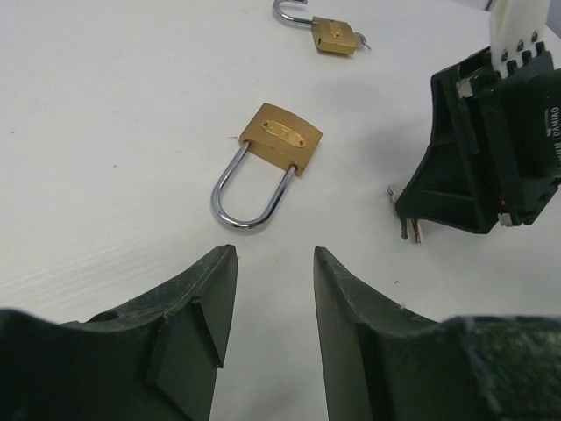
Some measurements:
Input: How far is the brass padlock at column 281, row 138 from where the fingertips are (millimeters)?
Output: Distance is 142 millimeters.
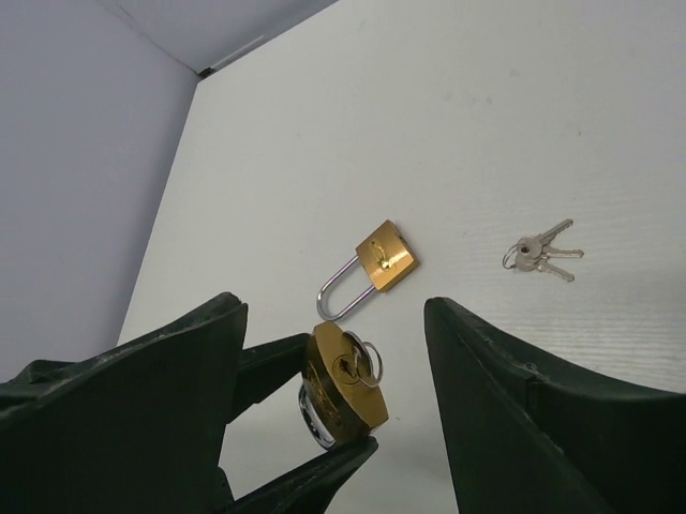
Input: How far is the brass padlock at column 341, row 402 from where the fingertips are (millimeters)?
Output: Distance is 45 millimeters.
